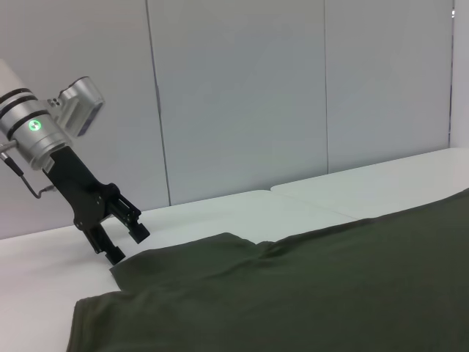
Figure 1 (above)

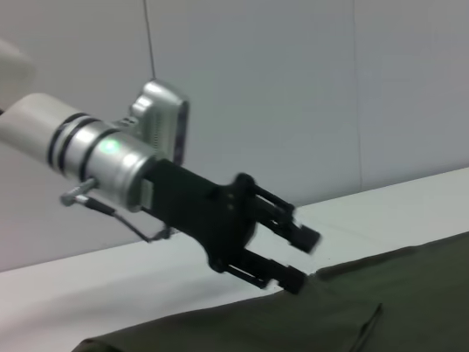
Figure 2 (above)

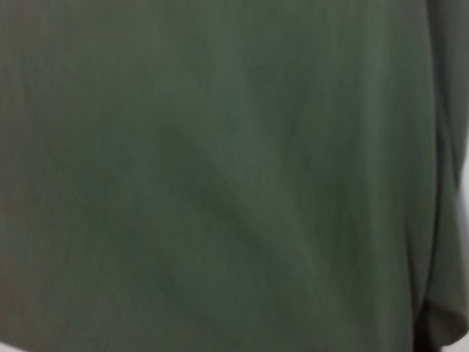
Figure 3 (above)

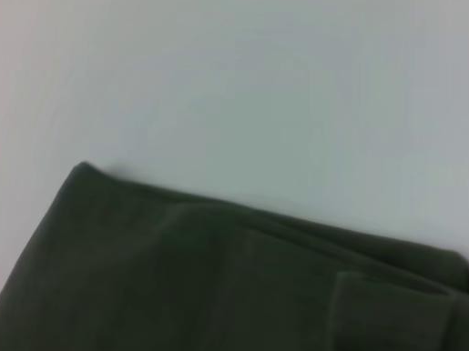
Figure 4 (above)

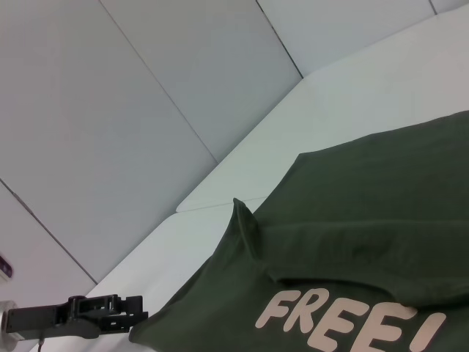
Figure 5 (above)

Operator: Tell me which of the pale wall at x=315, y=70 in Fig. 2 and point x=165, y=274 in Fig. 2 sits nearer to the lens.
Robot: It looks like point x=165, y=274 in Fig. 2 is nearer.
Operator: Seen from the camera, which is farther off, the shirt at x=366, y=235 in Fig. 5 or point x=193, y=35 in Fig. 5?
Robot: Farther: point x=193, y=35 in Fig. 5
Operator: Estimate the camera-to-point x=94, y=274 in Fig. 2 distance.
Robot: Roughly 69.4 cm.
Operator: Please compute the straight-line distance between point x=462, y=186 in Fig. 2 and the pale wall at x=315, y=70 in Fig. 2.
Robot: It comes to 35.0 cm.
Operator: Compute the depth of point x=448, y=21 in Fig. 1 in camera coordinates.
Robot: Depth: 111.0 cm.
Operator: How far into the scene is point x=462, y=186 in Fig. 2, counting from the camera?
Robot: 97.7 cm or so.
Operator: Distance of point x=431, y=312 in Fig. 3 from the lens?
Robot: The camera is 18.5 cm from point x=431, y=312 in Fig. 3.
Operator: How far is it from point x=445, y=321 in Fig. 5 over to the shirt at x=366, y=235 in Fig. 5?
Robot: The distance is about 14.4 cm.
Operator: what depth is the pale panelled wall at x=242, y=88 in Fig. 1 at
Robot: It's 88.0 cm away.
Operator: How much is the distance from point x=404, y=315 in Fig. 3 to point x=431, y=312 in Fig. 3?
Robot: I'd say 0.9 cm.
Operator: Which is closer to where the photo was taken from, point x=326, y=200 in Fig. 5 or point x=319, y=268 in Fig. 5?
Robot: That's point x=319, y=268 in Fig. 5.
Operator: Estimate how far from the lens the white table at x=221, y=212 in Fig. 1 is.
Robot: 78.0 cm, roughly.
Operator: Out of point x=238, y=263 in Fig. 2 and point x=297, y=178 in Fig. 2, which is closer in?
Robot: Point x=238, y=263 in Fig. 2 is nearer the lens.
